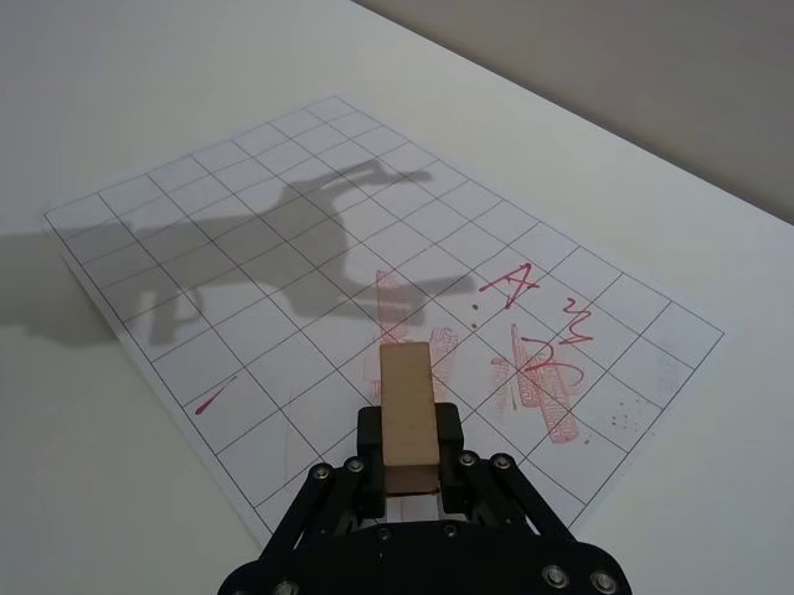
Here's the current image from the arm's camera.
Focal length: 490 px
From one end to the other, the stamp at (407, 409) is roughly 2.1 in.
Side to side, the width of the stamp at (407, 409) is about 0.7 in.
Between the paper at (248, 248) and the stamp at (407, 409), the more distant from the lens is the paper.
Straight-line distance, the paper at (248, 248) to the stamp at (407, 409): 5.2 in.
